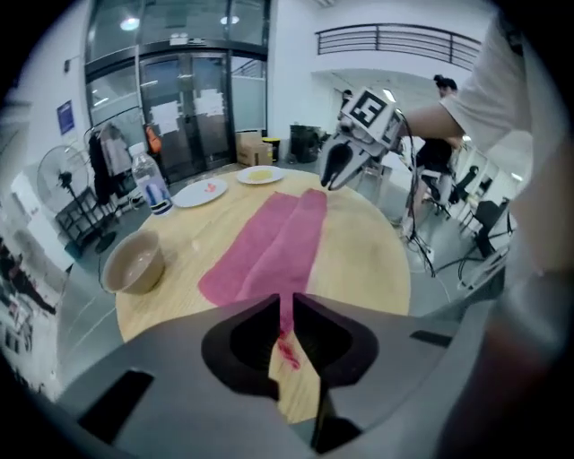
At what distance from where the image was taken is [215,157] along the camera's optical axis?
2567 millimetres

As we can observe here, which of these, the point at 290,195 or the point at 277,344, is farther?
the point at 290,195

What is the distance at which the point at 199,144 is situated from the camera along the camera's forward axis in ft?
7.21

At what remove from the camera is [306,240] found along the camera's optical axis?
22.5cm

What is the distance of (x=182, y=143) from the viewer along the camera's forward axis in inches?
77.17

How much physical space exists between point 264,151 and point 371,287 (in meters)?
2.81

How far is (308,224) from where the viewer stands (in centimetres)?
25.4

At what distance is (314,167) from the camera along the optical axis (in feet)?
9.31

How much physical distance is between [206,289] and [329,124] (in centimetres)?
474.6

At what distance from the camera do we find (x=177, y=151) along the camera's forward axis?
1975 millimetres

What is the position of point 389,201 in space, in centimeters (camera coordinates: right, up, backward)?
(170.2, 44.2, -186.4)

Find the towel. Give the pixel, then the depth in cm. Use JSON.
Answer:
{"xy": [273, 247], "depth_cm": 21.3}

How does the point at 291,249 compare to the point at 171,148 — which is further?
the point at 171,148

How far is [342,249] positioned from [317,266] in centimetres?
5.6

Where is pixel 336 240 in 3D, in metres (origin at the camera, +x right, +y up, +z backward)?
(0.089, -0.022, -0.225)

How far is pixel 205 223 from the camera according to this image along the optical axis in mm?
253

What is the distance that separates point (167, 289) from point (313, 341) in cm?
20.8

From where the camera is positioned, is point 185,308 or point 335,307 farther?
point 185,308
